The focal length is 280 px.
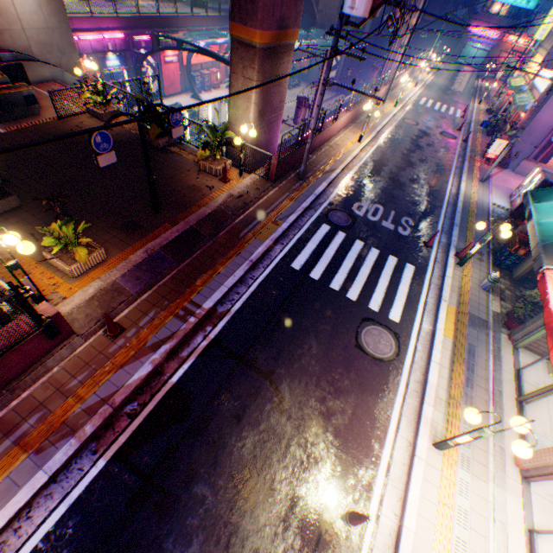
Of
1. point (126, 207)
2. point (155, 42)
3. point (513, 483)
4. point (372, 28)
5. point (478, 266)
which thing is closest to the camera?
point (513, 483)

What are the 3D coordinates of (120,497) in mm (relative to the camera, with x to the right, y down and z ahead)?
(-2937, 4157, 5207)

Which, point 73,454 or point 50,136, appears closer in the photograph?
point 73,454

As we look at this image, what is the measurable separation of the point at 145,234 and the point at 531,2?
7211 cm

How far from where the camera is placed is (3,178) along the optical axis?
32.3 feet

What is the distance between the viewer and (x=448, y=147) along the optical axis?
69.0 feet

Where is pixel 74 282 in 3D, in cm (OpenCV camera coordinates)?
(-554, 15, 759)

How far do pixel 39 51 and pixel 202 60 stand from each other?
21.3 m

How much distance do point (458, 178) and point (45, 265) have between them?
2129cm

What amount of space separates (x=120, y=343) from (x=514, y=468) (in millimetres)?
9935

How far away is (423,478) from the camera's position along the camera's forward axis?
608 centimetres

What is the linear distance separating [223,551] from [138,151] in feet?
46.0

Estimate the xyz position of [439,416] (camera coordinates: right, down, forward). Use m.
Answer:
(4.14, 3.57, 7.04)

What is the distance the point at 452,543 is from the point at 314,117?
13360 millimetres

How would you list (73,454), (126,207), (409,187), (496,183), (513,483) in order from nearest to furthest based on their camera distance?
(73,454) < (513,483) < (126,207) < (409,187) < (496,183)

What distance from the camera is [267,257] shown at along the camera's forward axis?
32.9 feet

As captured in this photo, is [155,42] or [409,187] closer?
[409,187]

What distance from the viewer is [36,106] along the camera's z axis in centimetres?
1279

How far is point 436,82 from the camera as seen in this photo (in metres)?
37.0

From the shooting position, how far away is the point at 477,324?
368 inches

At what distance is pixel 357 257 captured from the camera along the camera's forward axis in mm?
10852

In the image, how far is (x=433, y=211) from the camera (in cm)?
1427

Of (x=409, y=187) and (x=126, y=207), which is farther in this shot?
(x=409, y=187)
